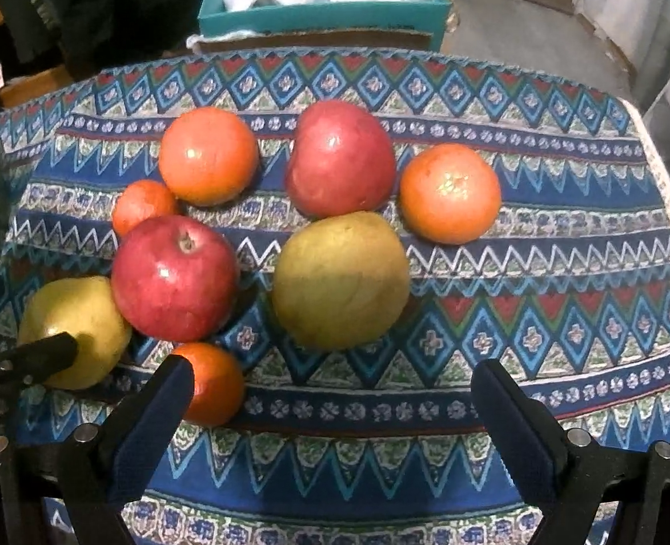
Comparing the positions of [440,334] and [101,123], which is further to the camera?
[101,123]

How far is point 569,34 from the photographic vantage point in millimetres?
1006

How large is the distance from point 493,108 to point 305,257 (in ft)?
0.746

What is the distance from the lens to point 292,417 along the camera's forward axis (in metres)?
0.187

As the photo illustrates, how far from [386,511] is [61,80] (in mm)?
1049

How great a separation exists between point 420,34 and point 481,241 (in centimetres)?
36.4

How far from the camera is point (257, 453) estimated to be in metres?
0.175

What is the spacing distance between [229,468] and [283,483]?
31 millimetres

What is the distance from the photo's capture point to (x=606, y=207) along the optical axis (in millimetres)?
232

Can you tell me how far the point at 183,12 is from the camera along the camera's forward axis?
514mm

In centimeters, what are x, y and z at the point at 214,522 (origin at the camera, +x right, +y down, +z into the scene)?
(-6.4, 13.5, 14.7)

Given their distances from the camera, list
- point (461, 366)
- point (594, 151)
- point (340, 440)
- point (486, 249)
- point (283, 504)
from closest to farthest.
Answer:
point (283, 504) → point (340, 440) → point (461, 366) → point (486, 249) → point (594, 151)

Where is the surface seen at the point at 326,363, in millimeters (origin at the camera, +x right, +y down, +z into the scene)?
(-5, 54, 204)

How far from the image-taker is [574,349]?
199 mm

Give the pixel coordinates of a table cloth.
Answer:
(546,261)

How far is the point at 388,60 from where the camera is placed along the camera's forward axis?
0.269m

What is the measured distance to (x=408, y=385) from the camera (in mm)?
197

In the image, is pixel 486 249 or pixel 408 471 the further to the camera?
pixel 486 249
